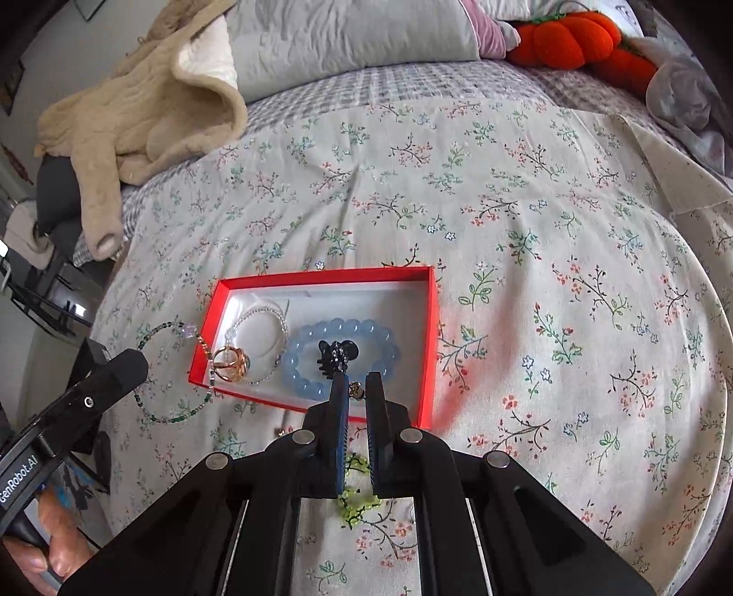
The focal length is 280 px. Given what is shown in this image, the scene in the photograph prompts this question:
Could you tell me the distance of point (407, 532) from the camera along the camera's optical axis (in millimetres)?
144

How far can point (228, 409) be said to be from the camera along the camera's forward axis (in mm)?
233

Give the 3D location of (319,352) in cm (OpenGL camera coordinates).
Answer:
(-2.6, -2.8, -18.6)

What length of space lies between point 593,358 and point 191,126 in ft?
2.99

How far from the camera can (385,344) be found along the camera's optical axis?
0.556 feet

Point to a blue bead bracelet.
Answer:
(388, 352)

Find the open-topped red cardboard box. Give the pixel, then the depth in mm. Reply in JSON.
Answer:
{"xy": [427, 338], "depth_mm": 146}

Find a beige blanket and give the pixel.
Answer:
(147, 119)

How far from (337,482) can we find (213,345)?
189 millimetres

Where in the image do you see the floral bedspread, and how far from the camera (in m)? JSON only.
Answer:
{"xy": [573, 320], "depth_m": 0.173}

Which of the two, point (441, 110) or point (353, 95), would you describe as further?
point (353, 95)

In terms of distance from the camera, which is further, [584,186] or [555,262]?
[584,186]

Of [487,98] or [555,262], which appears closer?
[555,262]

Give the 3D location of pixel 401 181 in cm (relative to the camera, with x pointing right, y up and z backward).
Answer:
(5.0, 15.1, -30.3)

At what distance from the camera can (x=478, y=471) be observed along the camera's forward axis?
66mm

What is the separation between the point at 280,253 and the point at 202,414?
0.19 metres

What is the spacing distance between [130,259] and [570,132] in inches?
32.64

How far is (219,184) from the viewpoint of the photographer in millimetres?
423

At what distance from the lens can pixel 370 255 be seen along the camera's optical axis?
25.2 centimetres

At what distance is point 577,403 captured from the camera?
0.15 m

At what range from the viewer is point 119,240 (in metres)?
0.60
